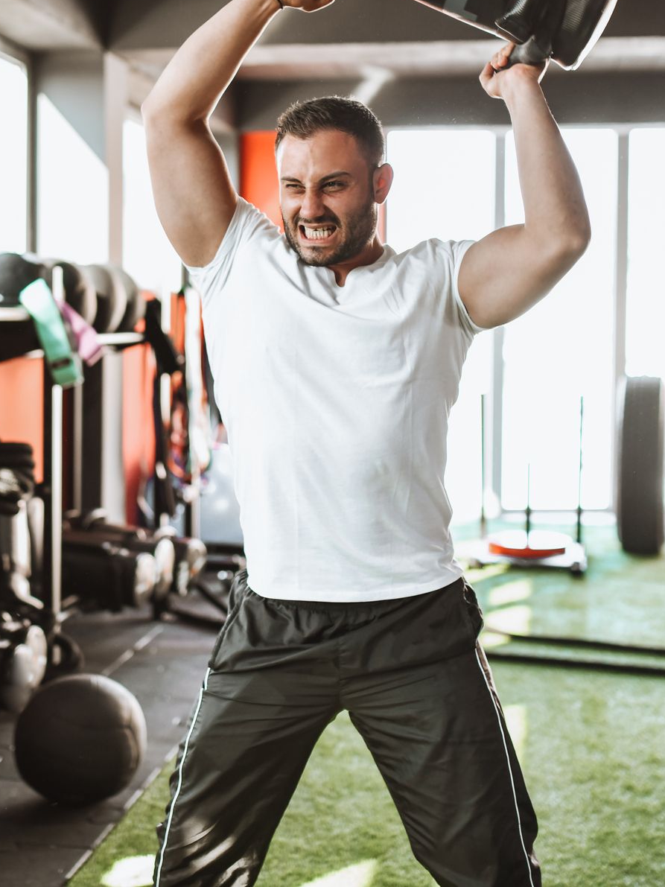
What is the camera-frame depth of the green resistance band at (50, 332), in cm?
339.5
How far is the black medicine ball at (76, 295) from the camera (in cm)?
387.7
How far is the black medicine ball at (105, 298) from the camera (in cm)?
418.4
